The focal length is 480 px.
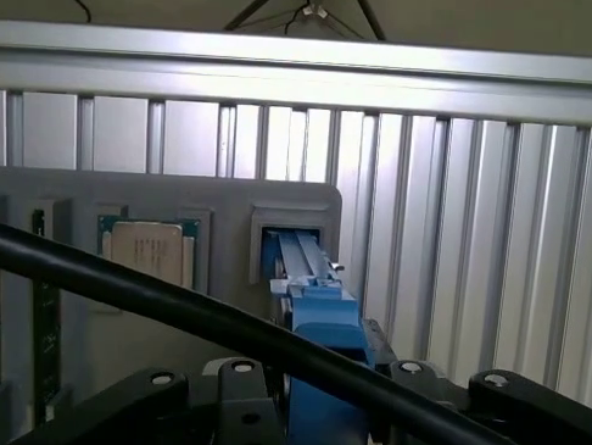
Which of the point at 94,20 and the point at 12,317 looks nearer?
the point at 12,317

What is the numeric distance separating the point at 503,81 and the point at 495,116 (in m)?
0.02

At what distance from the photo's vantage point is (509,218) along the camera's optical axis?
0.28m

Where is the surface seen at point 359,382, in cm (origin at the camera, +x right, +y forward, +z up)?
(1.1, 8.7, -2.9)

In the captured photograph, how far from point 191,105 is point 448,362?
21.0 centimetres

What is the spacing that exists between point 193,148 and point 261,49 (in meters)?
0.07

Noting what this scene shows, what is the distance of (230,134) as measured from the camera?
0.870 ft

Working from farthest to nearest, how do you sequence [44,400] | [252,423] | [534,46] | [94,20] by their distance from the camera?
[534,46] → [94,20] → [44,400] → [252,423]

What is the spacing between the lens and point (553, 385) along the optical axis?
0.957 ft

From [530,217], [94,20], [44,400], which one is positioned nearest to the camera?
[44,400]

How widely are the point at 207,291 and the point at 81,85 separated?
13.3cm

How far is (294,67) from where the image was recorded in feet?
0.86

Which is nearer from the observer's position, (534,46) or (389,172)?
(389,172)

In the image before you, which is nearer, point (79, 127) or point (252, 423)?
point (252, 423)

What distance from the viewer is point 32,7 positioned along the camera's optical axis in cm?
102.0

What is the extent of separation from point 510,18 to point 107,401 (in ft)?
4.06

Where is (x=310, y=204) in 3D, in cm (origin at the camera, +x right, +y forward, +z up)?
(0.7, 26.0, 1.0)

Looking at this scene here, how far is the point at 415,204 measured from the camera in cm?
27.4

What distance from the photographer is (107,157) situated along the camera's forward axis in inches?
10.31

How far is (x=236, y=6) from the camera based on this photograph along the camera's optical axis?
104.4 centimetres

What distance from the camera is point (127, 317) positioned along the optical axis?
0.876ft

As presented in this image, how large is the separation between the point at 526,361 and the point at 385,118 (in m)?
0.17

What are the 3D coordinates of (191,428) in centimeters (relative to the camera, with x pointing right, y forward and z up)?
(-2.1, 9.8, -4.2)
